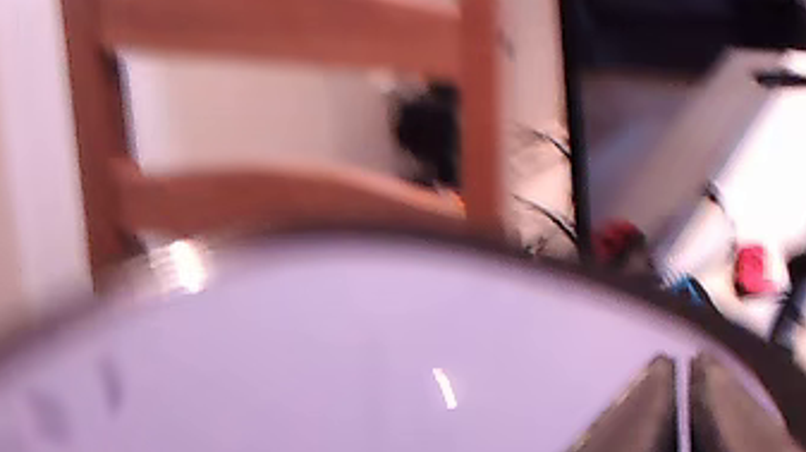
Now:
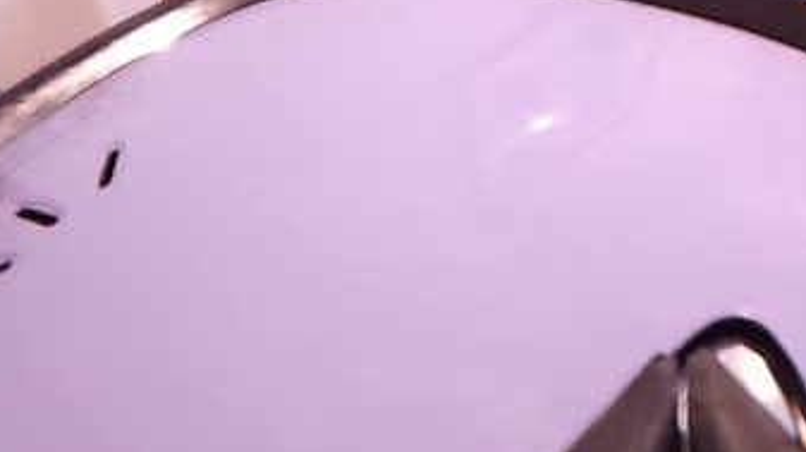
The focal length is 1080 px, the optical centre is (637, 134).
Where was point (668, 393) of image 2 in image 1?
on the gripper
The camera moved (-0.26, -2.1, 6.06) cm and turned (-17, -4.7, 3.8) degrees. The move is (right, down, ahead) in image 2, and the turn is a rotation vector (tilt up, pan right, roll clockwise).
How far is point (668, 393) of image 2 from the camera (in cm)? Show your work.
In image 1: it moves with the camera, so can't triangulate
Depth by eye ≈ 11.8 cm
